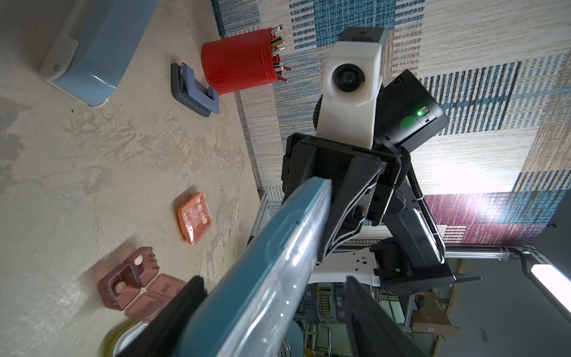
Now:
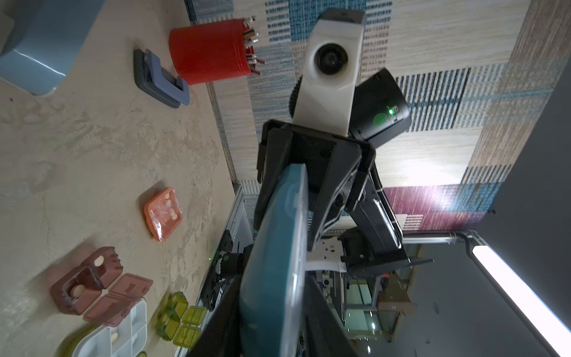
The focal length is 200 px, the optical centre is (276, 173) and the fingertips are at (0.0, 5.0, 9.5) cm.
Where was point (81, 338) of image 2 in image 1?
[123, 333]
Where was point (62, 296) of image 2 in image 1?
[107, 291]
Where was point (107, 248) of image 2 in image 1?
[146, 248]
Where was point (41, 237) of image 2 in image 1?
[91, 235]
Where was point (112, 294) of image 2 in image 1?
[150, 292]
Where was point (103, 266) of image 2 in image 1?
[142, 265]
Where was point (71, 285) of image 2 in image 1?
[115, 282]
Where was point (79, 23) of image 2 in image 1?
[129, 40]
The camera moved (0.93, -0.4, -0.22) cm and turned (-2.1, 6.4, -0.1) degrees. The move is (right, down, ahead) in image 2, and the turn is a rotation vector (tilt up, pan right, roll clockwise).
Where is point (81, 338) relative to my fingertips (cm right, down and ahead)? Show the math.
Same point in image 1: (123, 333)
Lens distortion: small
Corrected for the turn = (123, 333) rotated by (2.1, -6.4, 0.1) degrees = (89, 336)
Shift in x = 89 - 81 = 8 px, too small to triangulate
Depth by eye ≈ 20.7 cm
Right of the camera ≈ -20.2 cm
Down from the camera ≈ 16.1 cm
Offset = (right, down, depth) - fingertips = (-20.2, 16.1, 20.7) - (0.0, 5.0, 9.5) = (-20.2, 11.1, 11.2) cm
Is that point where the fingertips would close? no
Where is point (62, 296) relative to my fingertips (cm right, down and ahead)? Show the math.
Same point in image 1: (107, 291)
Lens distortion: small
Corrected for the turn = (107, 291) rotated by (2.1, -6.4, 0.1) degrees = (69, 293)
Shift in x = 69 - 62 = 7 px, too small to triangulate
Depth by eye ≈ 19.1 cm
Right of the camera ≈ -20.5 cm
Down from the camera ≈ 11.1 cm
Offset = (right, down, depth) - fingertips = (-20.5, 11.1, 19.1) - (0.0, 5.0, 9.5) = (-20.5, 6.1, 9.6) cm
Is that point where the fingertips would close? no
